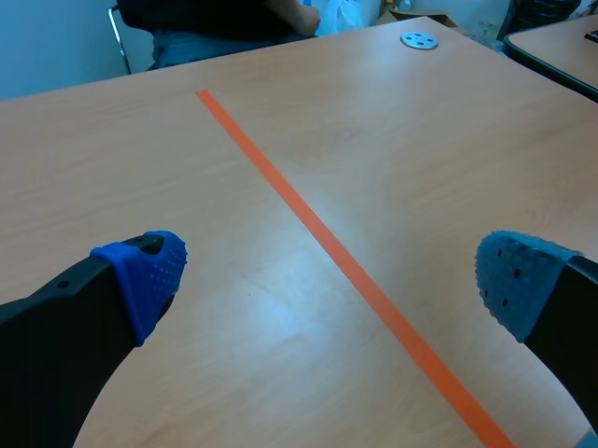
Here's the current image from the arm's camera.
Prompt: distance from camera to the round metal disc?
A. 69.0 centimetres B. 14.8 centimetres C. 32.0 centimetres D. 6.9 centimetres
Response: A. 69.0 centimetres

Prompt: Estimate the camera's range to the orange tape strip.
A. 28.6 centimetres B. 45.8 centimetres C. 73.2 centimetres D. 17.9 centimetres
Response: A. 28.6 centimetres

